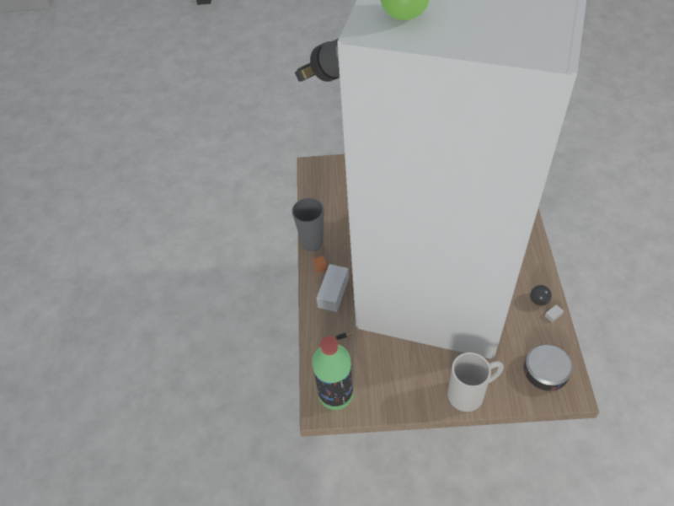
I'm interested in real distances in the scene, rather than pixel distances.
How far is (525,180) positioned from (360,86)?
0.26m

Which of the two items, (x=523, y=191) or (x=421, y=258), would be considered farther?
(x=421, y=258)

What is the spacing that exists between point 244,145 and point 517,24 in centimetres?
186.6

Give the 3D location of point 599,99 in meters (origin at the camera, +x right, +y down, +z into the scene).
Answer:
(1.039, -0.605, 2.606)

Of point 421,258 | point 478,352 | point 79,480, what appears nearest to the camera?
point 421,258

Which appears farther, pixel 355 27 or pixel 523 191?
pixel 523 191

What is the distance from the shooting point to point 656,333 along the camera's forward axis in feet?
6.51

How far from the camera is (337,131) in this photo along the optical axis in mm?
2584

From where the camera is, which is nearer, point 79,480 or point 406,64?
point 406,64

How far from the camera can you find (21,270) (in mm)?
2264

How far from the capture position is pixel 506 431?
1.83 meters

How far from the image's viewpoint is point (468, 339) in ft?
4.11

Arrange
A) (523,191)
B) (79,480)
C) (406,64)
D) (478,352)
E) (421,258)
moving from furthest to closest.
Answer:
(79,480) → (478,352) → (421,258) → (523,191) → (406,64)

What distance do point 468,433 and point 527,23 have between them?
130.5cm

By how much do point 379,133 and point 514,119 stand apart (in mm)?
181

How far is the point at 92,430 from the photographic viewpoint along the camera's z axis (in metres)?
1.90

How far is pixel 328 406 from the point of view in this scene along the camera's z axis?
1.24 m

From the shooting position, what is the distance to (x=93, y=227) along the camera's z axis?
236.1cm

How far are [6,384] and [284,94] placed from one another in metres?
1.50

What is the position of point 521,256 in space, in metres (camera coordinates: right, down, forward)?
(0.285, 0.006, 1.019)

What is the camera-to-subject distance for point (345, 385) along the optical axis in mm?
1179

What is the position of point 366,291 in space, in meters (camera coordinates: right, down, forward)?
(0.054, 0.071, 1.221)

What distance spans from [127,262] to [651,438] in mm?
1710
